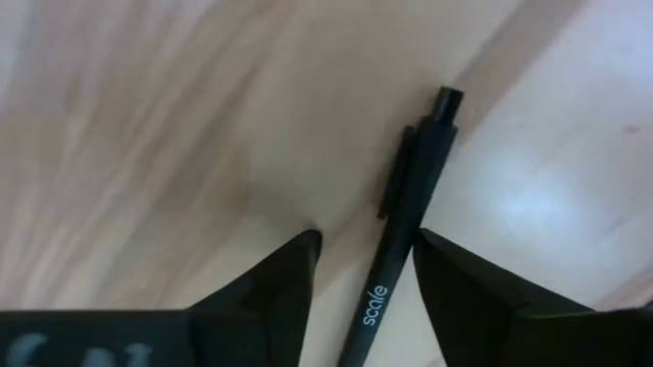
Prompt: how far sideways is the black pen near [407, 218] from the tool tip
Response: 12 mm right.

